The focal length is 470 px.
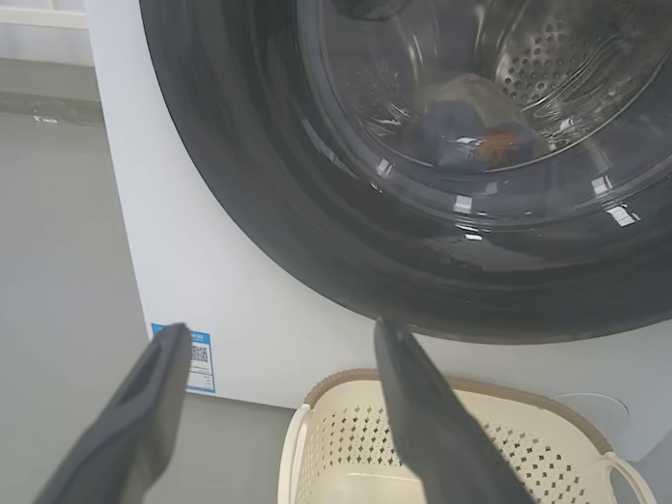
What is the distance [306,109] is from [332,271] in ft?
0.423

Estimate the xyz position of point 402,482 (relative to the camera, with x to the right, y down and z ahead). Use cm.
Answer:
(7.8, 26.9, 53.7)

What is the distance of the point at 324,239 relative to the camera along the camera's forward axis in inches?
14.90

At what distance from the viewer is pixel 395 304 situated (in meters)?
0.399

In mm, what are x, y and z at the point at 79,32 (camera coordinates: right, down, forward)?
(-667, -576, 1203)

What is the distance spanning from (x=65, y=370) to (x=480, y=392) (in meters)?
0.524

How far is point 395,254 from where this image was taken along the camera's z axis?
38.3 cm

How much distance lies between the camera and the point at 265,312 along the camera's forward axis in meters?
0.475

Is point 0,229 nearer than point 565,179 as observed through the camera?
No

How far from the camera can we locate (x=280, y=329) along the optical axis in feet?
1.594

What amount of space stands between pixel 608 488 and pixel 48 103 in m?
1.352

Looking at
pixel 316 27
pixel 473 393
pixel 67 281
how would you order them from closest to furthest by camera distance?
pixel 316 27 → pixel 473 393 → pixel 67 281

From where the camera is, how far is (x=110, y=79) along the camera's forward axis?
35.3 centimetres

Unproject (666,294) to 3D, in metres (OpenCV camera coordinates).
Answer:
(0.245, 0.032, 0.360)

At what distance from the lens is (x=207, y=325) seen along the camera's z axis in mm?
493

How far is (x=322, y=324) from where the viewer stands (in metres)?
0.477

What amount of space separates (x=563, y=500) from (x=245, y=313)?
37.0 cm

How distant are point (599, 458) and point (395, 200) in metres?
0.308

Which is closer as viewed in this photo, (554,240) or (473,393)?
(554,240)

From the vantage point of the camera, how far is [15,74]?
120.2cm

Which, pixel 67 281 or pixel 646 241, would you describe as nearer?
pixel 646 241

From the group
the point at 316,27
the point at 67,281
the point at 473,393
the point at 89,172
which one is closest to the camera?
the point at 316,27

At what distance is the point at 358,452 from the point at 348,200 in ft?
1.023
